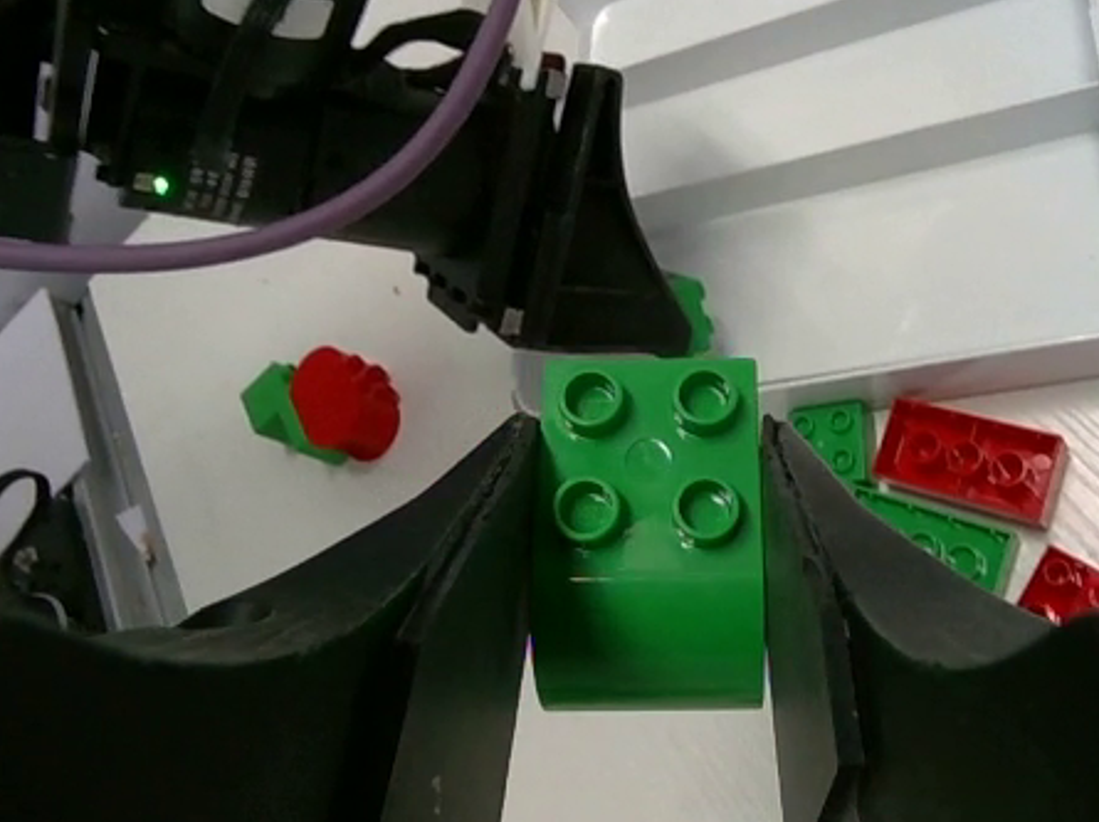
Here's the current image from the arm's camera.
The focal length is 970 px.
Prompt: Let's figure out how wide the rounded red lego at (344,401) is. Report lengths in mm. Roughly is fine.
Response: The width across the rounded red lego at (344,401) works out to 62 mm.

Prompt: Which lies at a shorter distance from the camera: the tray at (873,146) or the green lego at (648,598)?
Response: Looking at the tray at (873,146) and the green lego at (648,598), the camera sits closer to the green lego.

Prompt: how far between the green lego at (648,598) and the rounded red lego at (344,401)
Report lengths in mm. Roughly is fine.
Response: The actual distance between the green lego at (648,598) and the rounded red lego at (344,401) is close to 415 mm.

